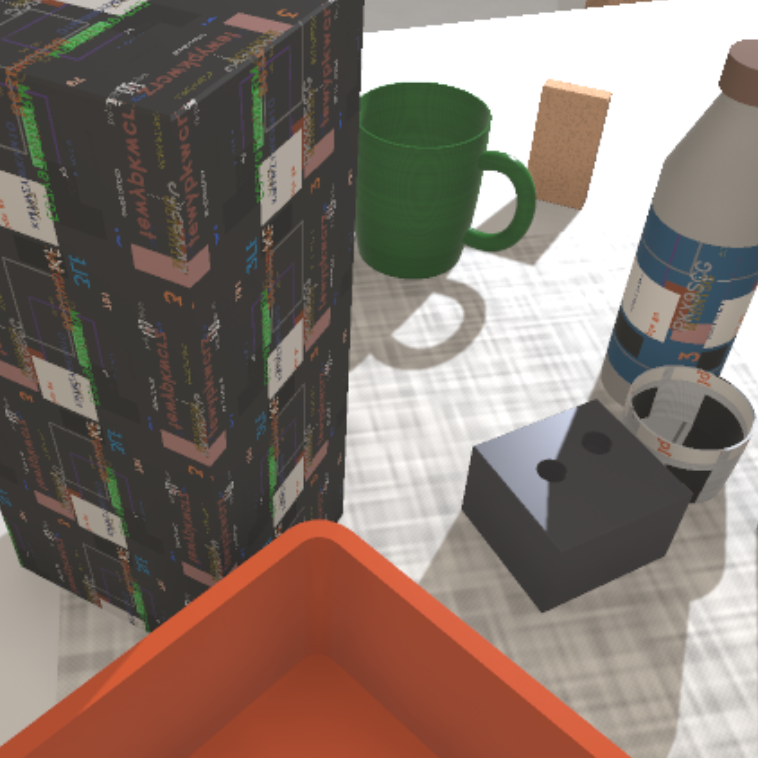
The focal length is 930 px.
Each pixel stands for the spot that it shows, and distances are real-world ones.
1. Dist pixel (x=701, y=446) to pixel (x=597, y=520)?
0.103 metres
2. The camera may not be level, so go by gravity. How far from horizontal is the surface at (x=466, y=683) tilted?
90°
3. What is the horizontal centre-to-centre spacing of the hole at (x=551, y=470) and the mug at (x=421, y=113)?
0.206 metres
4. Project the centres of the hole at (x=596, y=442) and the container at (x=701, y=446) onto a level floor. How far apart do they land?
0.052 metres
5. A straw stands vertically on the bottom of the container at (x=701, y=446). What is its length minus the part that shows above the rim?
0.030 metres
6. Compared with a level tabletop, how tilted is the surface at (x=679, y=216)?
90°
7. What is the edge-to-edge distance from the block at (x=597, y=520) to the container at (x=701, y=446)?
0.010 metres
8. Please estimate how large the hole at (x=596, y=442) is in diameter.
0.012 metres
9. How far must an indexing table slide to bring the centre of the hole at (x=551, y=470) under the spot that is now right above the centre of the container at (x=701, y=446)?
0.078 metres
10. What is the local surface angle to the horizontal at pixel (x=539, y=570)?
90°
